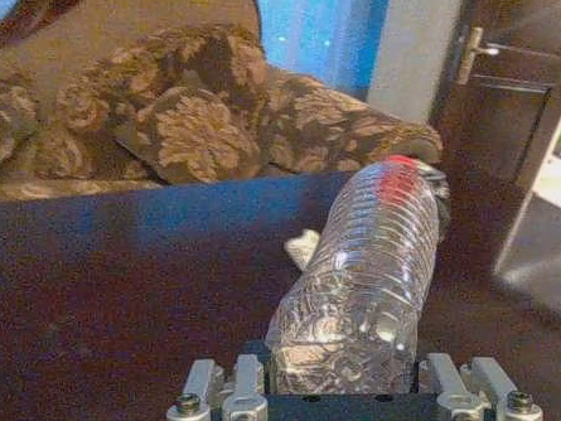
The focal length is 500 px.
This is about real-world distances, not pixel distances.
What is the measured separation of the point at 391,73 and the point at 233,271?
2.239 meters

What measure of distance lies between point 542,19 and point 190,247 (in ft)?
7.534

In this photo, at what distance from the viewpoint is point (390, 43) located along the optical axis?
248.3 centimetres

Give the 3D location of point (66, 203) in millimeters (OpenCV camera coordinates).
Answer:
(-228, -7, 544)

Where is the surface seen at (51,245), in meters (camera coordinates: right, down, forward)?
(-0.210, 0.032, 0.468)

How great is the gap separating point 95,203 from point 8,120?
93.8cm

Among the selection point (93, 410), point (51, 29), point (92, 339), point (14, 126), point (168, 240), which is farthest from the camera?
point (51, 29)

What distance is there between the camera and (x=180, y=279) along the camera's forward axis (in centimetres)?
44.9

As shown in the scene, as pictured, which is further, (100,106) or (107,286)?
(100,106)

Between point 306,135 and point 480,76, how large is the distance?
1100 mm

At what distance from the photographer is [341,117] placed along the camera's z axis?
1.523 meters

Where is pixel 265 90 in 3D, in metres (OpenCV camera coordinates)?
(-0.051, -0.417, 1.759)

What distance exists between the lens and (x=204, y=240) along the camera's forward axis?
0.520 m

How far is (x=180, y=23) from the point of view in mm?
1708

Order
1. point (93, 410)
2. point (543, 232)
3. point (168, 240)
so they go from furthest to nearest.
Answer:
point (543, 232), point (168, 240), point (93, 410)

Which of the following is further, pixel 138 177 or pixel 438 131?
pixel 438 131

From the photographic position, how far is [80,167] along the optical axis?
146.7cm

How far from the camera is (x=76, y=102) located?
1.461 meters

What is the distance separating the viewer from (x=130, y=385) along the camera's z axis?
0.328 meters

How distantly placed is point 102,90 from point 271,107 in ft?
1.772

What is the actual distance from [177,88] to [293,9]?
1.445m

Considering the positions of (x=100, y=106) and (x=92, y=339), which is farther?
(x=100, y=106)

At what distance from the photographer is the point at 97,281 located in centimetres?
42.7
